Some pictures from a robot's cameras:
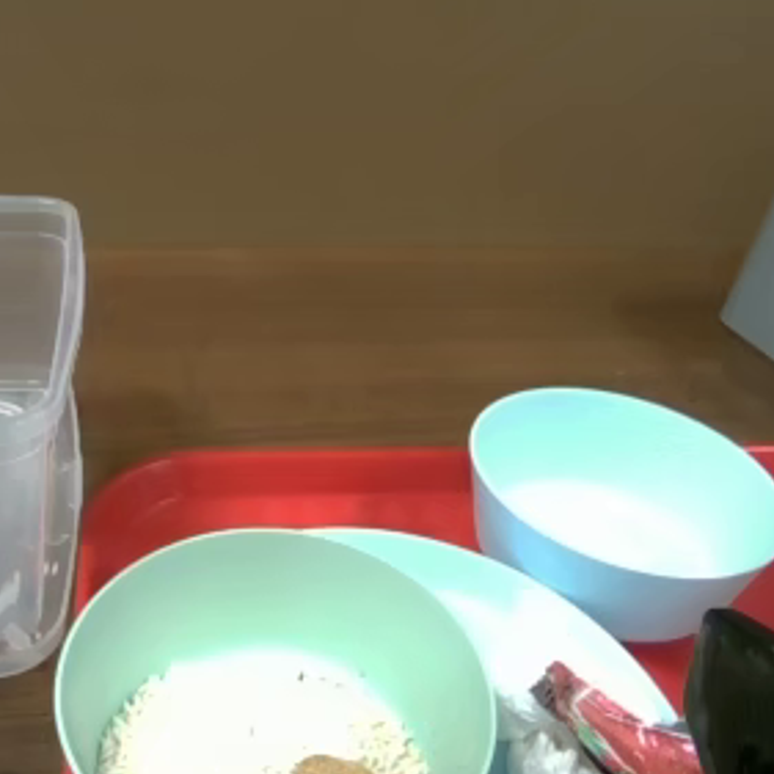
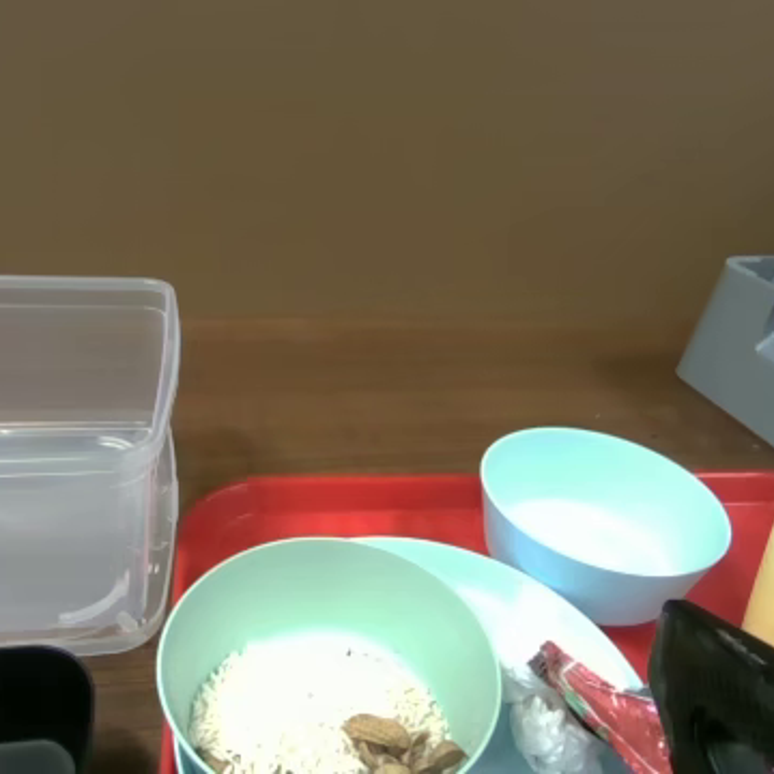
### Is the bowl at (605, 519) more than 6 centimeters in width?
yes

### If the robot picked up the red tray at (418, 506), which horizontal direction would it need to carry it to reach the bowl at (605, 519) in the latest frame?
right

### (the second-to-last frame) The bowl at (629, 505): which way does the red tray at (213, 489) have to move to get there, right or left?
right

